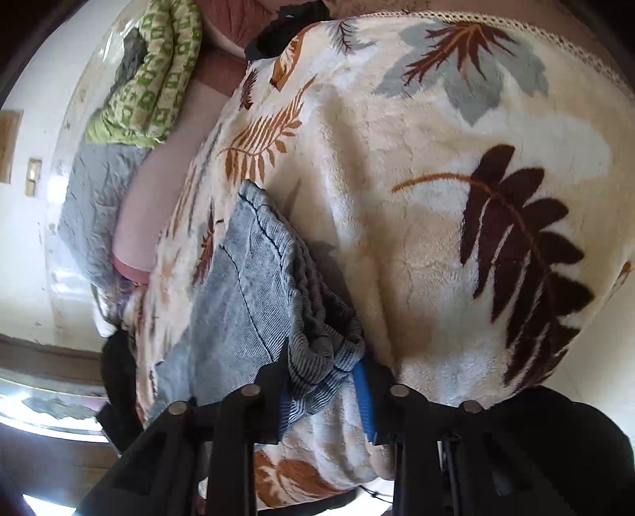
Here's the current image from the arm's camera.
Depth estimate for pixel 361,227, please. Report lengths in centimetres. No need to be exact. 13
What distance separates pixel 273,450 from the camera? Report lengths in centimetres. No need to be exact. 16
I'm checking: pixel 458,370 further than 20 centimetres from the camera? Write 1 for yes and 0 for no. 0
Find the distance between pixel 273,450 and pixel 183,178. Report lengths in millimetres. 649
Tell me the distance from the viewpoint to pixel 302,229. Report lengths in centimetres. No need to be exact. 16
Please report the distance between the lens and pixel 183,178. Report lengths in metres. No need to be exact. 0.54
